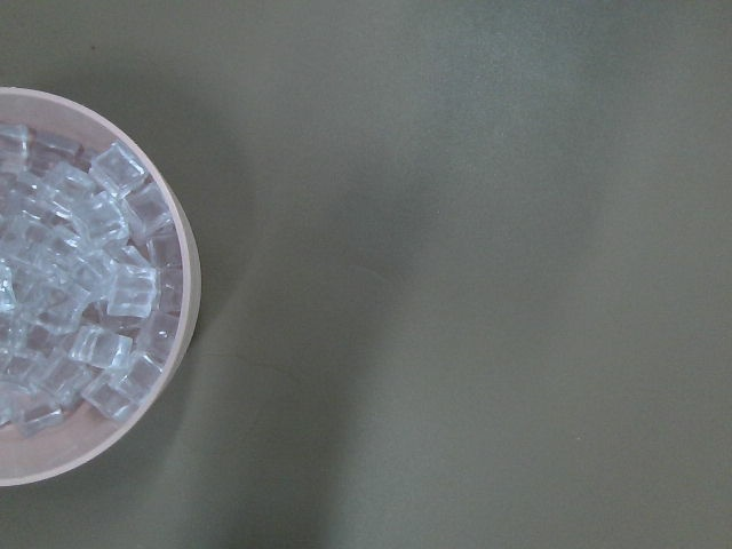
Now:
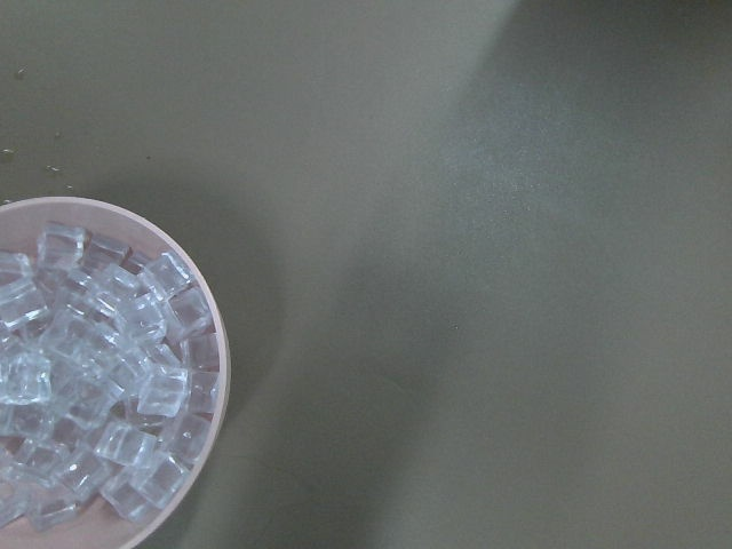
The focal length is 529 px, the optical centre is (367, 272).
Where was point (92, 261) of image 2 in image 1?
[41, 161]
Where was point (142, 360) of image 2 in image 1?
[108, 263]
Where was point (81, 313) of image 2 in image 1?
[38, 218]
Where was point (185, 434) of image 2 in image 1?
[161, 333]
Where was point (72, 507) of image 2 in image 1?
[58, 411]
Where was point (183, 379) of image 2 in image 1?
[151, 278]
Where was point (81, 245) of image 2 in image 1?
[26, 145]
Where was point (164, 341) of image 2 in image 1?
[130, 242]
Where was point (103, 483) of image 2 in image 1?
[84, 386]
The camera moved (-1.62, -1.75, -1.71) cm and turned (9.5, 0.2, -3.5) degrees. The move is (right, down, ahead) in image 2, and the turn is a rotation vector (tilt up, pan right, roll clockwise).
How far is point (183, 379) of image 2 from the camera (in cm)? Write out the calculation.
Same point in image 1: (151, 278)
Lens distortion: small
Without the rotation = (151, 278) rotated by (-9.5, -0.2, 3.5) degrees = (143, 353)
Disparity in x = 143 − 183 = -40 px
Pixels from centre = 143 − 367 = -224 px
Depth = (focal length × move right − pixels from centre × move ahead) / disparity = (529 × (-1.62) − (-224) × (-1.71)) / (-40) = (-856.98 − 383.04) / (-40) = -1240.02 / (-40) = 31.0 cm
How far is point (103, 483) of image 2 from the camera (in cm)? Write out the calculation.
Same point in image 1: (84, 386)
Lens distortion: small
Without the rotation = (84, 386) rotated by (-9.5, -0.2, 3.5) degrees = (58, 463)
Disparity in x = 58 − 103 = -45 px
Pixels from centre = 58 − 367 = -309 px
Depth = (focal length × move right − pixels from centre × move ahead) / disparity = (529 × (-1.62) − (-309) × (-1.71)) / (-45) = (-856.98 − 528.39) / (-45) = -1385.37 / (-45) = 30.8 cm
